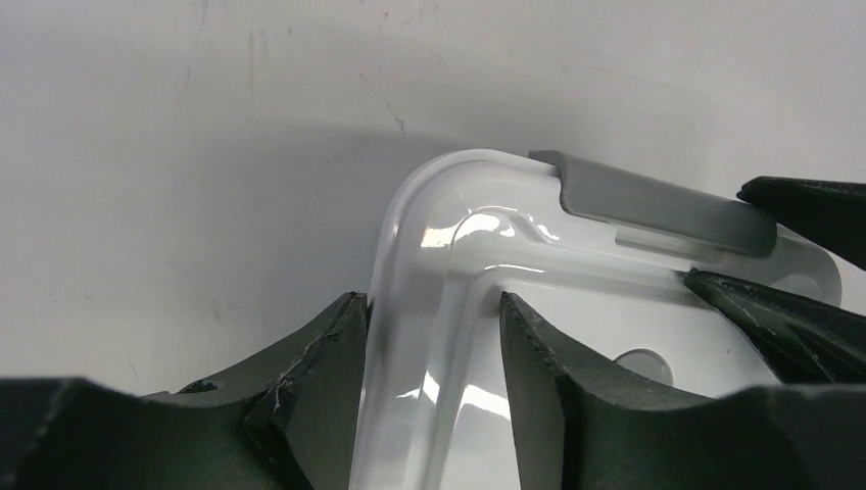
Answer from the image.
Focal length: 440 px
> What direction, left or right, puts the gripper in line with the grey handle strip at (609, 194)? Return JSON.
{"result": "right"}
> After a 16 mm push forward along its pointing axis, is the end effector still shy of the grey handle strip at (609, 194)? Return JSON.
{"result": true}
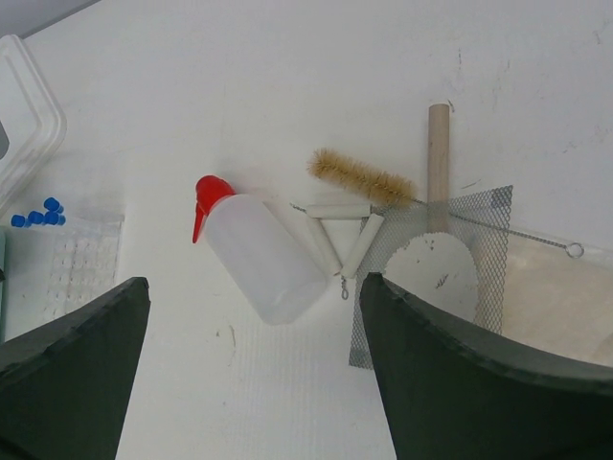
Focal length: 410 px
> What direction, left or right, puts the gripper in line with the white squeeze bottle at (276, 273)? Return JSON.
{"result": "right"}
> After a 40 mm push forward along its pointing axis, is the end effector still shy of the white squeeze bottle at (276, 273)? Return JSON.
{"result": true}
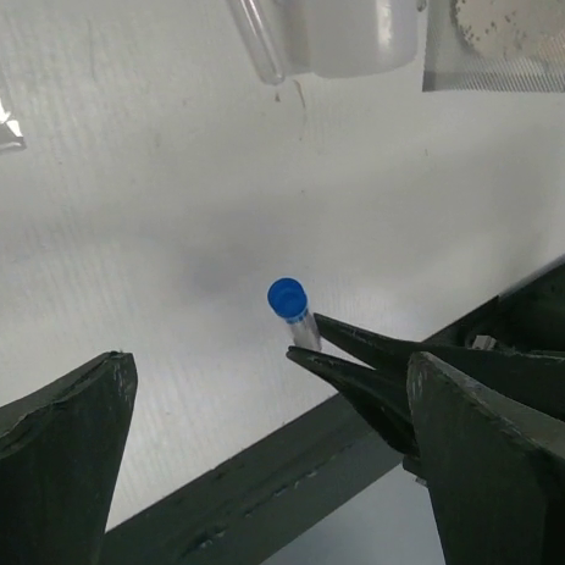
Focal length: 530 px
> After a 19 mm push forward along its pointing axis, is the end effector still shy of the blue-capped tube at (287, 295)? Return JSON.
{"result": true}
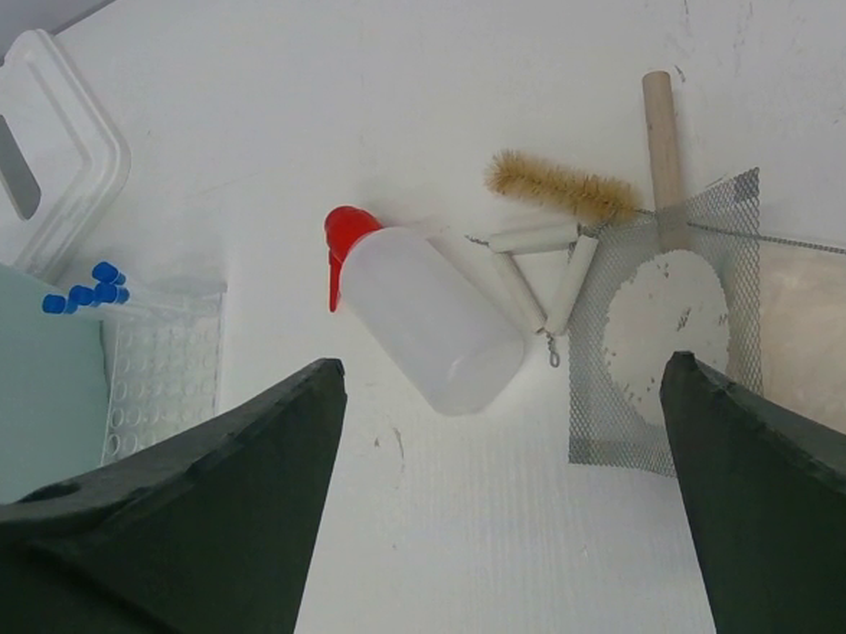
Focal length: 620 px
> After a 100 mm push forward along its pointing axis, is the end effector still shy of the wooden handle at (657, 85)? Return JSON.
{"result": true}
